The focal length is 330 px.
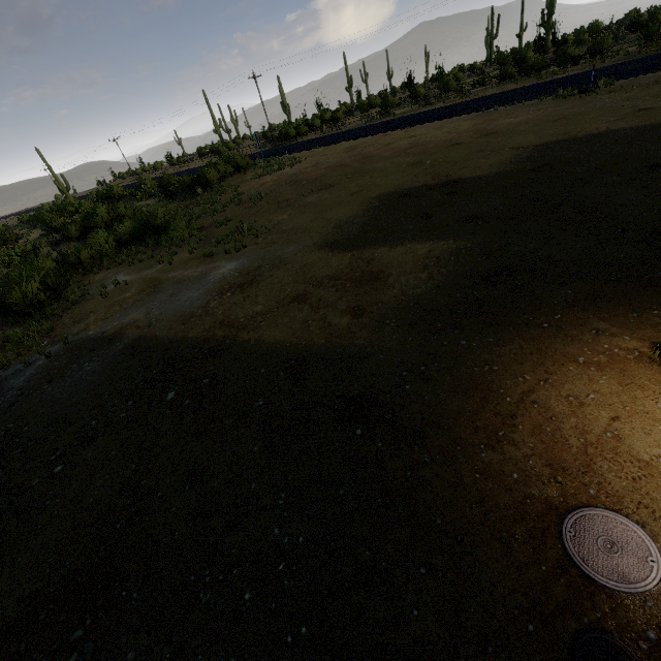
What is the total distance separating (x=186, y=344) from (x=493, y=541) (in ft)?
23.7

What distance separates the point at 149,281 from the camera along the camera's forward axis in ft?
43.3

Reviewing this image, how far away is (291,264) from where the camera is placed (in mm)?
10039

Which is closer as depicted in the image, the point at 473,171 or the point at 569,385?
the point at 569,385

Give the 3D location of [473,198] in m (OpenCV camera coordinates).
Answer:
(4.53, -4.17, 10.47)

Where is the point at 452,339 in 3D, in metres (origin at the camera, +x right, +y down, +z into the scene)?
(2.04, 0.15, 5.51)

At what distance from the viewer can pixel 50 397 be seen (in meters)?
7.75

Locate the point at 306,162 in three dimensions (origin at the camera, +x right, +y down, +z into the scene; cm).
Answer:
(-186, -1289, 2538)

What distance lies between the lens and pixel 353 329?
659cm

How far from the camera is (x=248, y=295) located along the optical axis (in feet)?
30.4

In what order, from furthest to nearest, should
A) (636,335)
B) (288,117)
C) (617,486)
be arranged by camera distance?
(288,117), (636,335), (617,486)

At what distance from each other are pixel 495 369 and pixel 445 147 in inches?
649

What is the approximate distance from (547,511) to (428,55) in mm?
101766

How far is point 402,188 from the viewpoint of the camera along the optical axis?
1357 cm

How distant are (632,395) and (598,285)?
2571mm

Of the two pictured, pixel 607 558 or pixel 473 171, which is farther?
pixel 473 171

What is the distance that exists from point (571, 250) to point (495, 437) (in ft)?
16.2

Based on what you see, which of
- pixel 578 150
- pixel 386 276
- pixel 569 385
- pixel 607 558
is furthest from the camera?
pixel 578 150

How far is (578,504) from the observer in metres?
3.09

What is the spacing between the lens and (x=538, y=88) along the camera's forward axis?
2330cm

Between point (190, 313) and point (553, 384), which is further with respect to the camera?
point (190, 313)

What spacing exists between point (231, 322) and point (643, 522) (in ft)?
25.3

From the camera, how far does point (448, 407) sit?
4.41 metres
